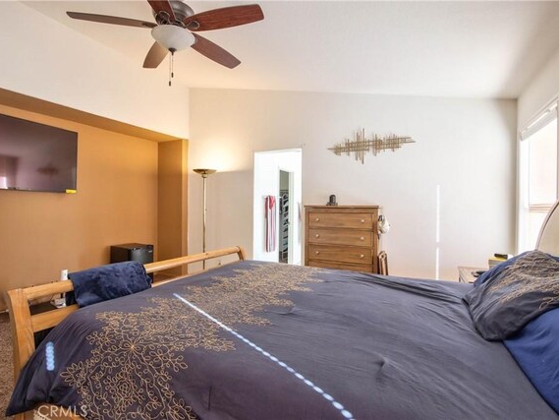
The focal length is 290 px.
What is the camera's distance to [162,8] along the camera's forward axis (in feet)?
6.09

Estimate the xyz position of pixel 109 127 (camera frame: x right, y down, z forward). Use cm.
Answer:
(-233, -113, 399)

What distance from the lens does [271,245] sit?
506 cm

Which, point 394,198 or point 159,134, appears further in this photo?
point 159,134

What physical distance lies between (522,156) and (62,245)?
5.44m

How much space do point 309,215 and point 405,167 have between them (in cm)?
132

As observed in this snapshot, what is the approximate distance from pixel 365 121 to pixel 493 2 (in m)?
1.90

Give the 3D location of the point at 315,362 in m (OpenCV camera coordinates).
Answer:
(0.12, 0.48, 0.91)

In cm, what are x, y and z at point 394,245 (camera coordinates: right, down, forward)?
(144, 44, 354)

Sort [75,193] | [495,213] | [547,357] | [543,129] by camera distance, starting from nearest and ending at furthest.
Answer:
[547,357] → [543,129] → [495,213] → [75,193]

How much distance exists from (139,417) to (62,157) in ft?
11.8

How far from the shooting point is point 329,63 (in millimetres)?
2940

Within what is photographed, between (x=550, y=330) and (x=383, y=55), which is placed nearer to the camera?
(x=550, y=330)

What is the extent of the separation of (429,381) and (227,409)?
1.93 feet

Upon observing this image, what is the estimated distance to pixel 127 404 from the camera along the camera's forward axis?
100 cm

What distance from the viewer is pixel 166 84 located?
4.27 metres

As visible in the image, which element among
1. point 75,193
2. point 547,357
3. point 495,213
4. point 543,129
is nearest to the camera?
point 547,357

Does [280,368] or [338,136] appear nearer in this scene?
[280,368]

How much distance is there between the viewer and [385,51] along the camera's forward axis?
254cm

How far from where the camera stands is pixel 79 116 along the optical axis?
3.52 meters

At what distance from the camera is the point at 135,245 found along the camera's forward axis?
14.2ft

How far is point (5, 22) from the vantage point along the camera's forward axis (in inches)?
105

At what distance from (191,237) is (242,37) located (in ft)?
10.1
